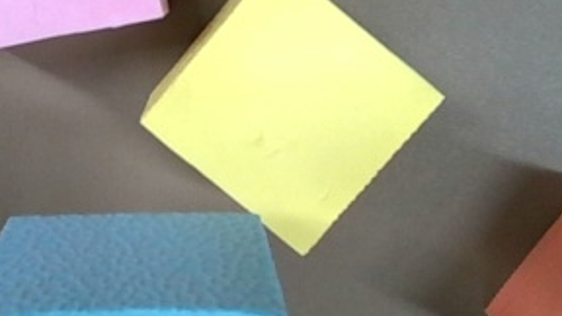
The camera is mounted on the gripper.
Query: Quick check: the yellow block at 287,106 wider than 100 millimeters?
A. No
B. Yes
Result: A
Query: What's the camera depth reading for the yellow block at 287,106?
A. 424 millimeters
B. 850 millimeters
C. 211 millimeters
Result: C
